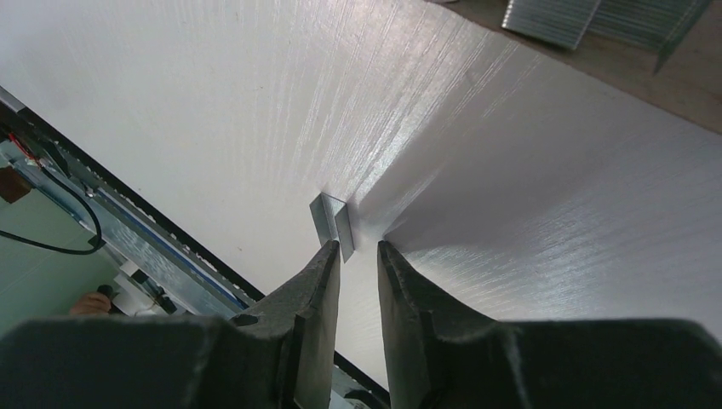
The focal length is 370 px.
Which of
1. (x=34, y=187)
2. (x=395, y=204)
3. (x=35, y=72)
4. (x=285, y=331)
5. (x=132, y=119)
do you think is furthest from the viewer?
(x=34, y=187)

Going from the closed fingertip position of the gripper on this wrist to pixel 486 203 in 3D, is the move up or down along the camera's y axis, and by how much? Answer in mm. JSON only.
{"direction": "up", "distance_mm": 18}

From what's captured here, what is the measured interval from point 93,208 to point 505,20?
2.020ft

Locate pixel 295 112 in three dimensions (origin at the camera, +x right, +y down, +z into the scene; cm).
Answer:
(-2.3, -3.1, 12.1)

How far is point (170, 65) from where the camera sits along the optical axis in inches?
5.68

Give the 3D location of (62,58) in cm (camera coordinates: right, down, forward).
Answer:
(-17.1, -8.3, 20.5)

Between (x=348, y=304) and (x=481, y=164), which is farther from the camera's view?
(x=348, y=304)

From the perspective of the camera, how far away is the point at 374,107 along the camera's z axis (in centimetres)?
10.1

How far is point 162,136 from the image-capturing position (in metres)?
0.203

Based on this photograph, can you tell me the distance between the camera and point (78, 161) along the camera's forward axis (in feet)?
1.215

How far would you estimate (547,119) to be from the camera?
7.6 centimetres

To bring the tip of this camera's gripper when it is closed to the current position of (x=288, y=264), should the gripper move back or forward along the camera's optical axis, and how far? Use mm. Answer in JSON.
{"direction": "forward", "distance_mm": 85}

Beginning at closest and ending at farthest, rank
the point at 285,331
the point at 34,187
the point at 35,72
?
the point at 285,331
the point at 35,72
the point at 34,187

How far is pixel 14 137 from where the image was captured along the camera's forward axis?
0.415m

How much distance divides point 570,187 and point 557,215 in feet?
0.033

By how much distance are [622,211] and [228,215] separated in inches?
8.17

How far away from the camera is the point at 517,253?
10.9 cm

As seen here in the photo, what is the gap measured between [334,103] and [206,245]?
25.8 cm

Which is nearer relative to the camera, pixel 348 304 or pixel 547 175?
pixel 547 175

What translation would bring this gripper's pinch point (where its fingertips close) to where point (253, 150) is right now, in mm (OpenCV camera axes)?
(-45, -40, 5)

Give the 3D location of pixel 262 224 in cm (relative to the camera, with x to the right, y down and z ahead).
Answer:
(-5.8, 1.1, 20.9)

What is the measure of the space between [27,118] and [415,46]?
1.483 feet

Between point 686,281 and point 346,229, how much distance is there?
0.108 m

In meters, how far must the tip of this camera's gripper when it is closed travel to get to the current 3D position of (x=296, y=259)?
0.080

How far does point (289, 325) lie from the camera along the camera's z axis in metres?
0.069

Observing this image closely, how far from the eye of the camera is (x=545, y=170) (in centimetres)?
8.4

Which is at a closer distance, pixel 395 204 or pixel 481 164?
pixel 481 164
